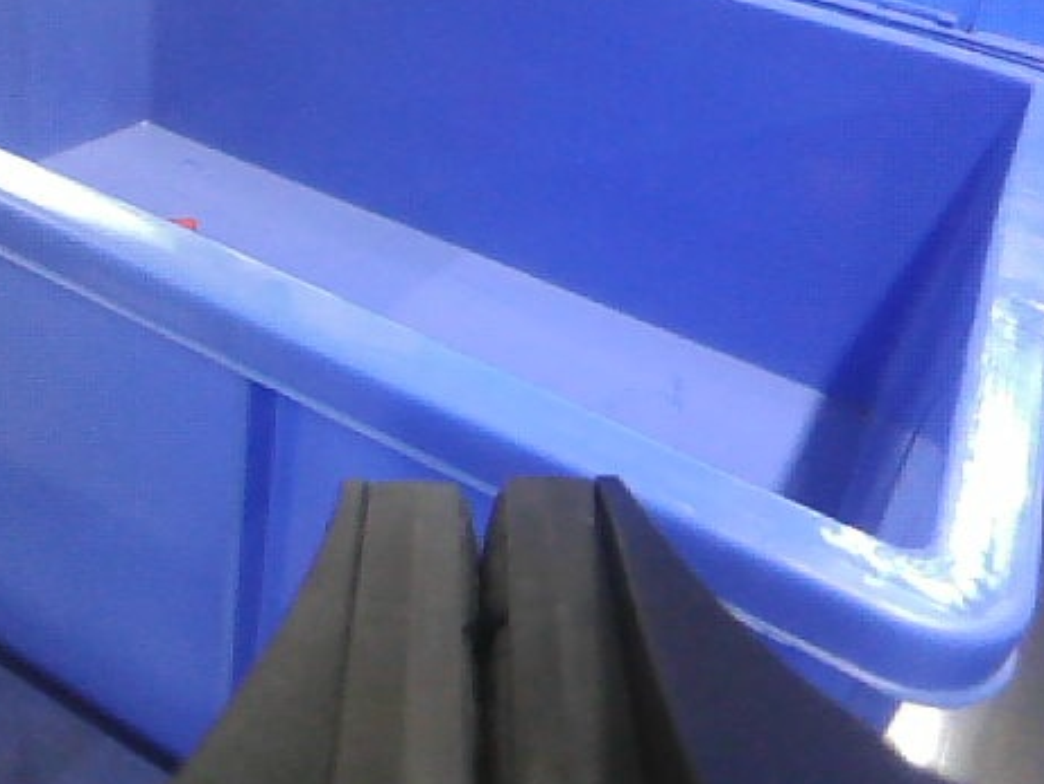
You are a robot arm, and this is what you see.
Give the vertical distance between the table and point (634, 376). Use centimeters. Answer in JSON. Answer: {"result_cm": 0.0}
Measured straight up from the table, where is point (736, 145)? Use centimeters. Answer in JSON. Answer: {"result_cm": 10.1}
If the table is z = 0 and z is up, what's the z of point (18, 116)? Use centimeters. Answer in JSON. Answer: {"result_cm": 1.9}
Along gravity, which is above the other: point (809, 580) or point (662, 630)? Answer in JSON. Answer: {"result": "point (662, 630)"}
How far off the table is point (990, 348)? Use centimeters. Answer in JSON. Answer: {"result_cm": 16.1}
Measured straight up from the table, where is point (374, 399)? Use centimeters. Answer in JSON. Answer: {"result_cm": 15.2}
